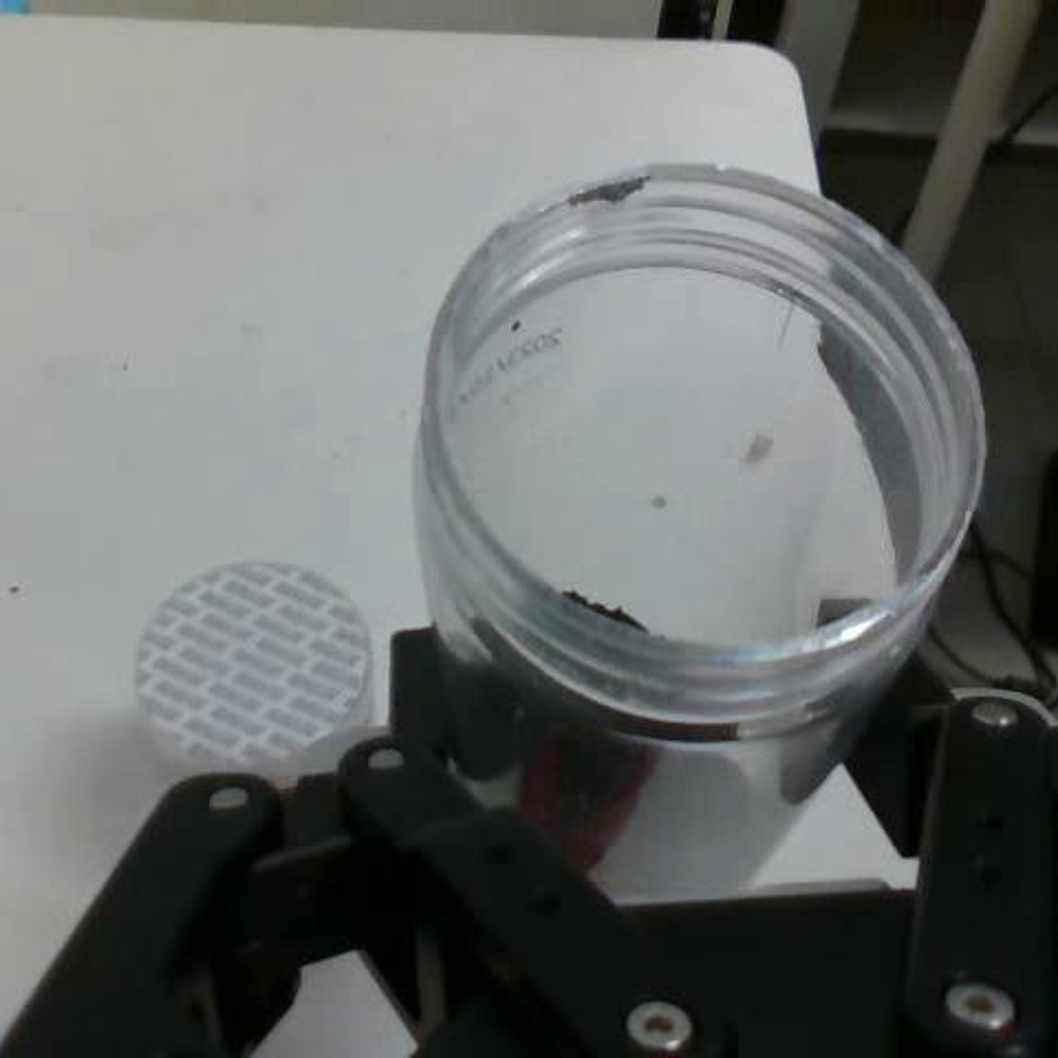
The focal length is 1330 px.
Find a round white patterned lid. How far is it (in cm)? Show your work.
Location: (256, 651)
Edge pixels: (137, 670), (369, 670)
Size in pixels = 369 - 137 = 232 px
Real size ≈ 6.1 cm
Depth = focal length * real size / size in pixels = 1330 * 6.1 / 232 = 35.0 cm
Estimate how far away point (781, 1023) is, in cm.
10.2
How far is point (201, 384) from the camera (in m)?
0.566
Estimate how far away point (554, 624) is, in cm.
14.7
